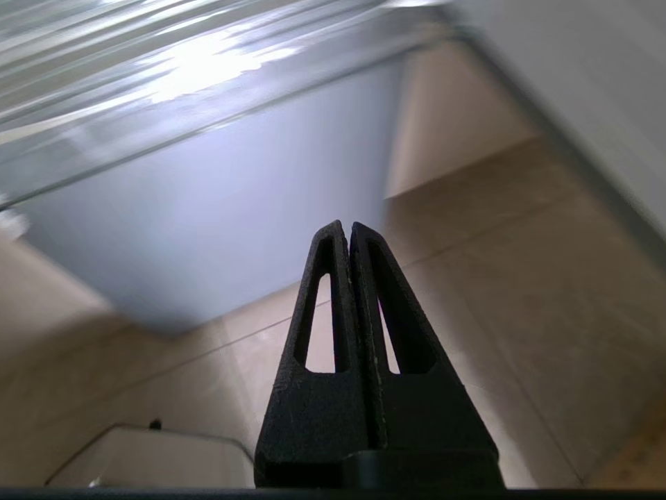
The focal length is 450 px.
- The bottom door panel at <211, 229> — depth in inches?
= 32.0
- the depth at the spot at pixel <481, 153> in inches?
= 48.8
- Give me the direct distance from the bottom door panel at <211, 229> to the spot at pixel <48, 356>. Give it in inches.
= 26.8
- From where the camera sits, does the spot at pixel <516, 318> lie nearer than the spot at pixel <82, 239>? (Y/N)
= N
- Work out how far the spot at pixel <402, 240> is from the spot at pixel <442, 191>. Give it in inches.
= 7.7
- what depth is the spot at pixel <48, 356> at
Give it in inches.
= 44.3
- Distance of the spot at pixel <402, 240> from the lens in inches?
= 49.7
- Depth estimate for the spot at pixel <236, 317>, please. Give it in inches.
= 46.6
